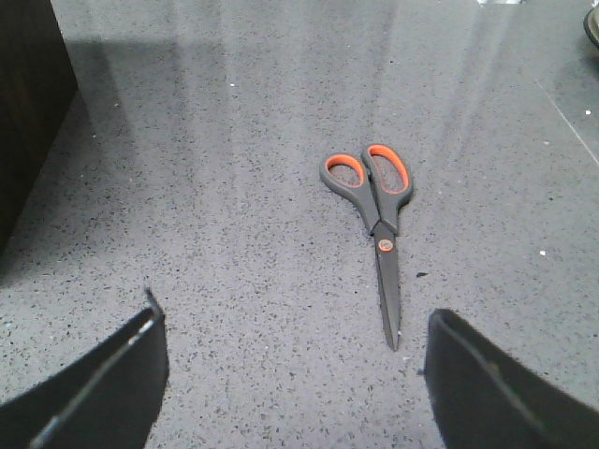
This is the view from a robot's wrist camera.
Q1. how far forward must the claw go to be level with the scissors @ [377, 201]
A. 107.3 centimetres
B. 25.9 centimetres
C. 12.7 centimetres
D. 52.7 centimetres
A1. B. 25.9 centimetres

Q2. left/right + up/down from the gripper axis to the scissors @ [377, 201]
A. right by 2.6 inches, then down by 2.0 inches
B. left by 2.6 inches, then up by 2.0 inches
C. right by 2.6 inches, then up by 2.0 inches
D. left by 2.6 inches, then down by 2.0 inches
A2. A. right by 2.6 inches, then down by 2.0 inches

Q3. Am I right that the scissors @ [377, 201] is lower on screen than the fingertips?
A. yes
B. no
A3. B. no

